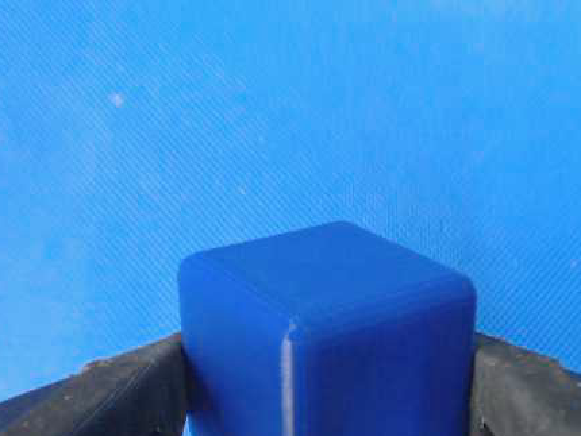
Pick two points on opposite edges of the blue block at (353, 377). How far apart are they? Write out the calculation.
True size ≈ 4.4 cm
Edges: (191, 395), (470, 365)
Apparent size = sqrt((470 - 191)^2 + (395 - 365)^2) = 281 px
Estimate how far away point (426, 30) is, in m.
0.230
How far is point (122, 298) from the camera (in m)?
0.217
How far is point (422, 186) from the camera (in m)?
0.221
